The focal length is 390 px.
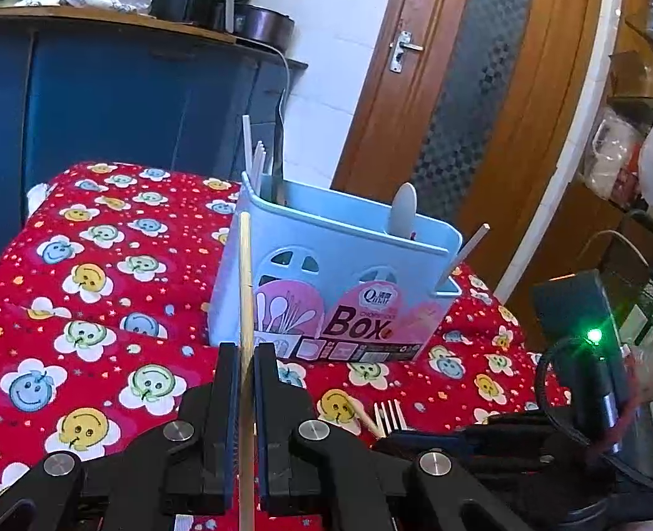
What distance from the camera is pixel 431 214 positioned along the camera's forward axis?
159.8 centimetres

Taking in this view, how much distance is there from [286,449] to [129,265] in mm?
265

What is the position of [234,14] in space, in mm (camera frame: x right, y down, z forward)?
(-300, -938, 1196)

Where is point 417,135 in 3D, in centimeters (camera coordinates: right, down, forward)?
(38.3, -51.3, 147.6)

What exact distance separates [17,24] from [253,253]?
519mm

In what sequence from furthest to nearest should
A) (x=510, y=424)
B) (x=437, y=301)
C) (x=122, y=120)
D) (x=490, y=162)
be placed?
(x=490, y=162)
(x=122, y=120)
(x=437, y=301)
(x=510, y=424)

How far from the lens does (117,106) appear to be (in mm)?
641

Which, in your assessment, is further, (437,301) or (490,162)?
(490,162)

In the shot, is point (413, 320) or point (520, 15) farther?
point (520, 15)

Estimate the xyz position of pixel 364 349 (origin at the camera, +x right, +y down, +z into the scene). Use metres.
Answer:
(0.031, 0.065, 0.297)

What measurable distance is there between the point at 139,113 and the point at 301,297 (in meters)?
0.70

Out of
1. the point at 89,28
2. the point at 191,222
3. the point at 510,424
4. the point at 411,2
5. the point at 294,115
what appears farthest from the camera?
the point at 294,115

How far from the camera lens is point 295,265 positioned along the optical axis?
0.24 m

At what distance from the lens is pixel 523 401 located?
321mm

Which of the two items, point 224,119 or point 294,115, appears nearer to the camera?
point 224,119

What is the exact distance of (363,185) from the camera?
1.60 m

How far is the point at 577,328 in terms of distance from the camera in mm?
119

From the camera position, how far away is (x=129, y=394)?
19.4 cm

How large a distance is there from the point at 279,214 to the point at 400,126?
1.40 meters

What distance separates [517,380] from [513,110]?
136.3cm

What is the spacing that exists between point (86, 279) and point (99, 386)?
0.339 feet

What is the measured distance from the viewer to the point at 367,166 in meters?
1.57

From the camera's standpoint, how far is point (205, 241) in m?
0.37
